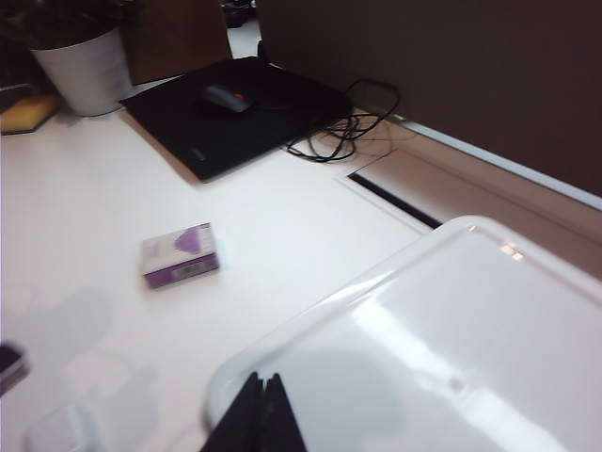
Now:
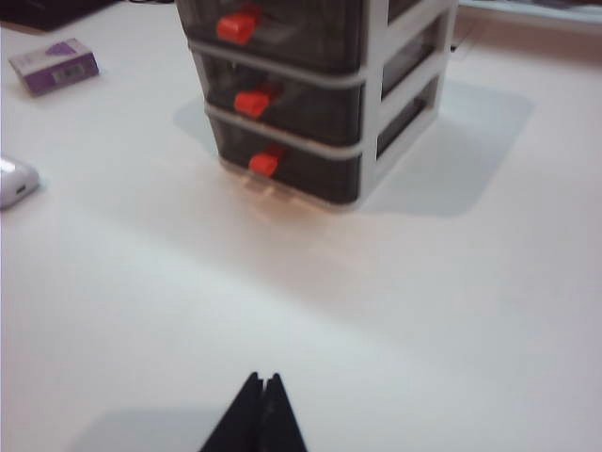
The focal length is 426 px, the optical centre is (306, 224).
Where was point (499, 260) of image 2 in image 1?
out of view
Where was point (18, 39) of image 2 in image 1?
[173, 187]
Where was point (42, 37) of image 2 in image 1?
[193, 191]
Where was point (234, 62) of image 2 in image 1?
out of view
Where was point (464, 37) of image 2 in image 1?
out of view
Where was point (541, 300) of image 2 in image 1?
out of view
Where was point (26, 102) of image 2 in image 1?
[146, 292]
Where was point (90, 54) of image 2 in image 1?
[213, 253]
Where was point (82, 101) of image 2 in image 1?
[190, 308]
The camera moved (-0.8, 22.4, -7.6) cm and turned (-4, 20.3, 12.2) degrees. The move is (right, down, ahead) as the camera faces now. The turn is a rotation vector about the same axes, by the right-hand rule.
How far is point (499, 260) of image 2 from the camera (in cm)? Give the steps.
In image 1: out of view, so can't triangulate
Estimated depth ~ 27.6 cm
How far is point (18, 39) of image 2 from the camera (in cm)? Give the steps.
In image 1: (173, 187)
Lens distortion: small
Without the rotation = (173, 187) rotated by (4, -20.3, -12.2) degrees = (-33, 200)
Shift in y = 200 - 39 = 161 px
Pixels from centre = 200 - 224 = -24 px
Depth = (focal length * move down - pixels from centre * move ahead) / shift = (426 * 22.4 - (-24) * (-7.6)) / 161 = (9542.4 - 182.4) / 161 = 9360 / 161 = 58.1 cm
